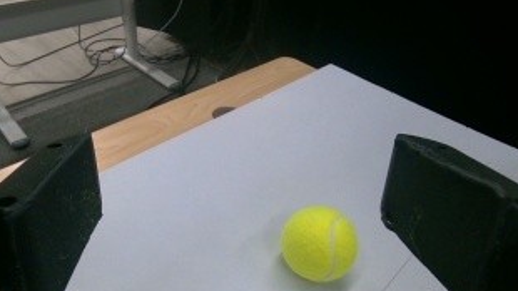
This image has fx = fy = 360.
Work out how far the tennis ball is from the camera's viewpoint. A rough figure will do. Answer in a sentence.
Answer:
It's 0.30 meters away.
For a two-finger grasp, how wide is the tennis ball? A rough figure will do. Tell me briefly.
Answer:
0.06 meters or so.
